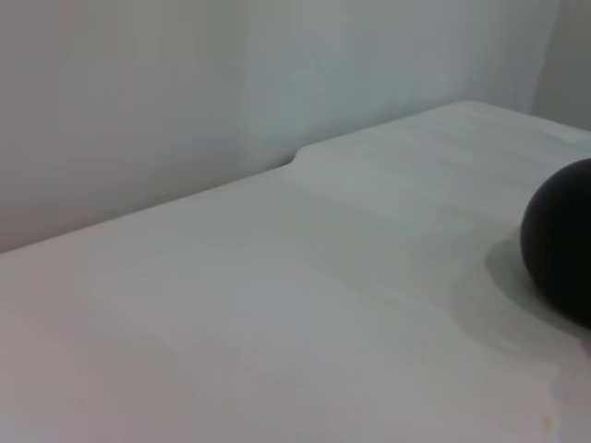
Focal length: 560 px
Could you estimate how far the pot at [561, 242] is from the camera?
Answer:
~32.8 cm
i need the depth for pixel [352, 18]
Answer:
~56.7 cm
Pixel [283, 138] vs pixel [267, 365]: is the first one farther from the camera? Reply YES or NO.
Answer:
YES
Which is closest to the camera between pixel [564, 248] and pixel [302, 135]?
Answer:
pixel [564, 248]
What's the distance from my viewpoint to pixel [297, 208]?
Answer:
~45.7 cm
